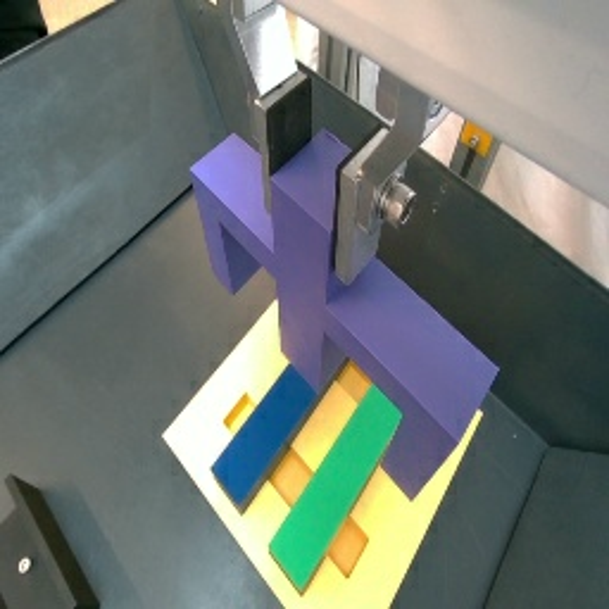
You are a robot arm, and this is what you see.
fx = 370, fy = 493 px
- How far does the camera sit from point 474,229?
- Looks like 0.368 meters.
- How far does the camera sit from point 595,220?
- Looks like 0.439 meters.
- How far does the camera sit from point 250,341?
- Looks like 0.408 meters.
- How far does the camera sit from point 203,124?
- Looks like 0.572 meters.
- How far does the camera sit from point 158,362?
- Looks like 0.454 meters.
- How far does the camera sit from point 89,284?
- Looks like 0.498 meters.
